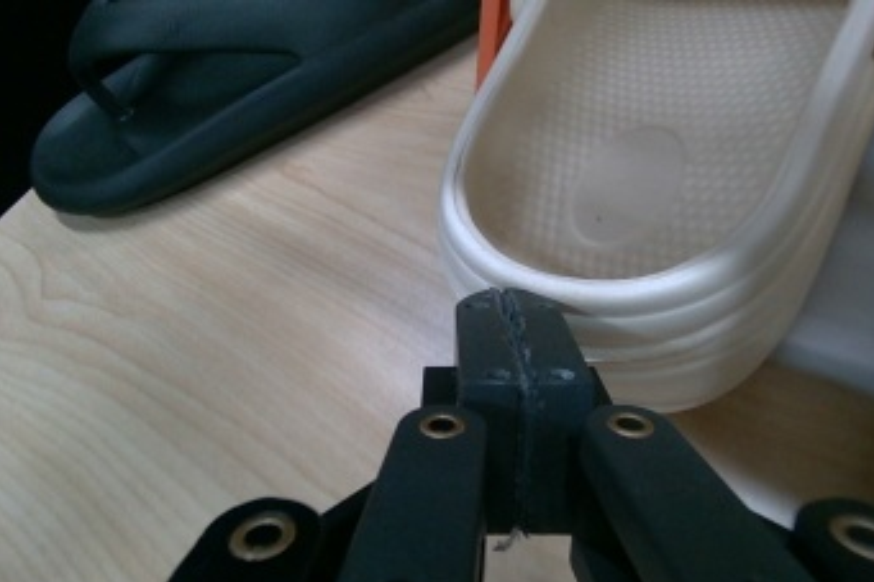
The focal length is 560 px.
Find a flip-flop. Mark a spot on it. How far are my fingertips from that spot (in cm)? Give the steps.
Where the fingertips would meet: at (501, 349), depth ≈ 11.2 cm
Flip-flop: at (667, 129), depth ≈ 13.3 cm
Forward = object depth − fingertip depth = 13.3 − 11.2 = 2.1 cm
Right of the fingertips ≈ 4.2 cm
Down from the fingertips ≈ -5.1 cm
Distance = √(forward² + right² + down²) = √(2.1² + 4.2² + (-5.1)²) = 6.9 cm
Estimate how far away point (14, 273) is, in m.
0.276
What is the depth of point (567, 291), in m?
0.099
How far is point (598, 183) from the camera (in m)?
0.133
